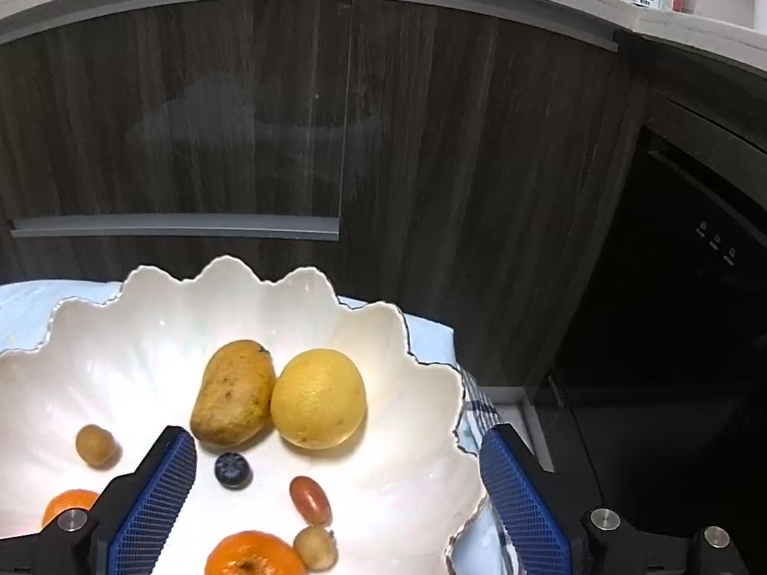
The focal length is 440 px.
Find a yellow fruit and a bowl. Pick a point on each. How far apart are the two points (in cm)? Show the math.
Yellow fruit: at (321, 394), depth ≈ 22.8 cm
Bowl: at (121, 365), depth ≈ 27.4 cm
Offset across the image ≈ 14.2 cm
Depth offset = 27.4 − 22.8 = 4.6 cm
Total distance = √(offset across the image² + depth offset²) = √(14.2² + 4.6²) = 14.9 cm
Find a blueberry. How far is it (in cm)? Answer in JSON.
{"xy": [234, 473], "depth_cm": 22.6}
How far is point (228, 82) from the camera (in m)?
0.479
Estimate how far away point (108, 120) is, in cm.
50.0
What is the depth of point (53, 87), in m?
0.459
